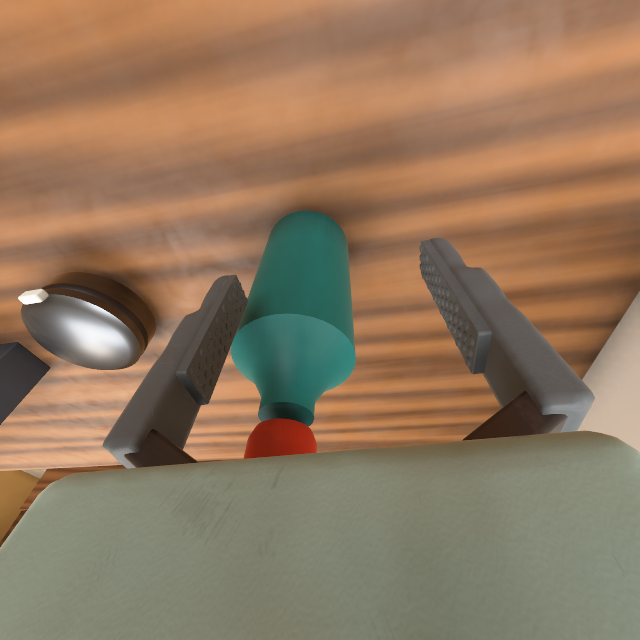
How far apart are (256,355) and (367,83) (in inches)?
6.74

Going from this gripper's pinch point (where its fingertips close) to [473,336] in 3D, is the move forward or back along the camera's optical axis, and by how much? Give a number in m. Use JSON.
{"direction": "back", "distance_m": 0.055}

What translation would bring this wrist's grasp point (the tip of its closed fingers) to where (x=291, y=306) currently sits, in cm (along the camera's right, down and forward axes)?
(-1.7, 1.4, 1.0)

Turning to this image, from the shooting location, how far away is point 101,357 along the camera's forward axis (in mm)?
288

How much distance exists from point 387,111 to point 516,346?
0.587ft

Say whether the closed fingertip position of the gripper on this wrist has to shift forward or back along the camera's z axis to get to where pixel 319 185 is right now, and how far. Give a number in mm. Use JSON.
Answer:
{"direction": "forward", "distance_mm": 82}

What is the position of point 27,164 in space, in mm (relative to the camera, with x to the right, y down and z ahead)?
(-211, -112, 213)

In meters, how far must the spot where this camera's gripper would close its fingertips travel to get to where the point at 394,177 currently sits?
0.122

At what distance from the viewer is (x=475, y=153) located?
0.649 ft

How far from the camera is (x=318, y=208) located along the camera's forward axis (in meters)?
0.227

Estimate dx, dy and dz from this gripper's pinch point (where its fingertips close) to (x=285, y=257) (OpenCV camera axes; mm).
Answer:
(-24, -17, 45)

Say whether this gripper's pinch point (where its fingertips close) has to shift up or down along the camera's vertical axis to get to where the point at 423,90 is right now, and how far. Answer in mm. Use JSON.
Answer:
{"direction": "up", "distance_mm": 116}

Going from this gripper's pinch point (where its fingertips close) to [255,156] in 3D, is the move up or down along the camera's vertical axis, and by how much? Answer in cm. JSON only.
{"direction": "up", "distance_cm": 9.2}

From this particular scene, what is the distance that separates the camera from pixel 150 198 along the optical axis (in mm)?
226

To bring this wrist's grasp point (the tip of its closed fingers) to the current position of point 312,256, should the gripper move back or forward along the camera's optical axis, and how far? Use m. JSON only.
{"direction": "forward", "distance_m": 0.046}

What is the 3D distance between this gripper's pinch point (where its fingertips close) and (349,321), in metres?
0.039

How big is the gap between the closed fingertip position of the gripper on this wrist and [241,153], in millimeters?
130

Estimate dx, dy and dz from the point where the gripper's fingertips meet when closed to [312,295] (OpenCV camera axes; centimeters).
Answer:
(-0.7, 0.8, 1.9)

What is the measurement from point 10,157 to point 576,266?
44.7cm

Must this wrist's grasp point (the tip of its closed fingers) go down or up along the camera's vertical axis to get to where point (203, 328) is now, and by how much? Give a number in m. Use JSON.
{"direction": "down", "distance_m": 0.024}
